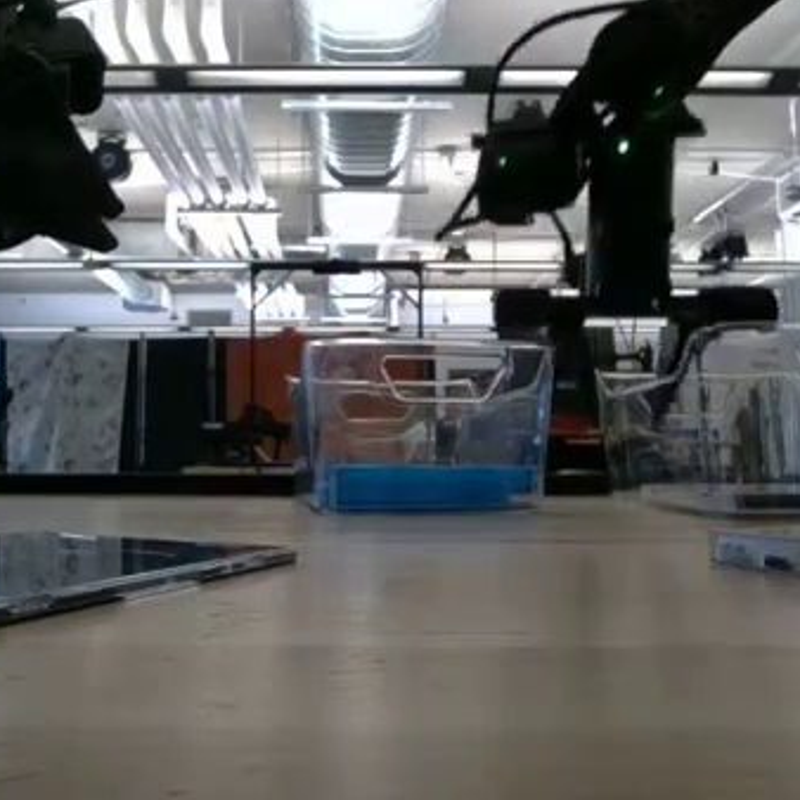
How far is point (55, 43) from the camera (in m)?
0.43
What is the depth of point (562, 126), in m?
0.54
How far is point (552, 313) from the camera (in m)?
0.54
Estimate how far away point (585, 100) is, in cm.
52.0
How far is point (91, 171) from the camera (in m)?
0.40
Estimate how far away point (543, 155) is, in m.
0.54
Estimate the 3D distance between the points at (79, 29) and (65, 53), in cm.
2.3
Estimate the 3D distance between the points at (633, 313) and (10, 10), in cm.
42.3
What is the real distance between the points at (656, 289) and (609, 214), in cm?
6.0
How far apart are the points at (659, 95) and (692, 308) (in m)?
0.15
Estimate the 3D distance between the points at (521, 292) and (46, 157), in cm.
31.4
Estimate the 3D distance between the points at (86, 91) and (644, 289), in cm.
38.0
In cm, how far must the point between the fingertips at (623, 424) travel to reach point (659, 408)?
2.8
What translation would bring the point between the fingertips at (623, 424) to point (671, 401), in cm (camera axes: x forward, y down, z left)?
-1.9, -1.8, -2.6
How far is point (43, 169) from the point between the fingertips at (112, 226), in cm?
4.5
